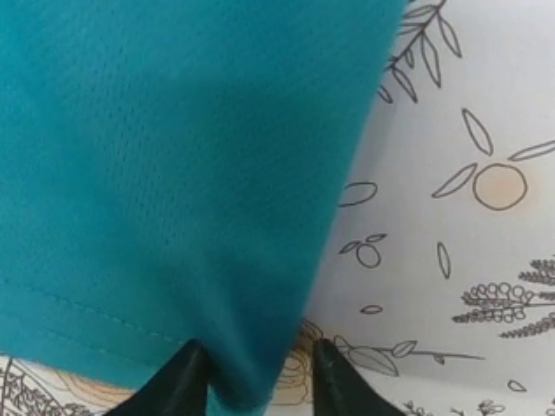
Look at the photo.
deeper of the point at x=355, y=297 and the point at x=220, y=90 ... The point at x=355, y=297
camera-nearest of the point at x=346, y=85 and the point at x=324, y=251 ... The point at x=346, y=85
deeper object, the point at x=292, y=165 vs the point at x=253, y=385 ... The point at x=253, y=385
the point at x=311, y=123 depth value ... 12.2 centimetres
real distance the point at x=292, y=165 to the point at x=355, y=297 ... 3.3 centimetres
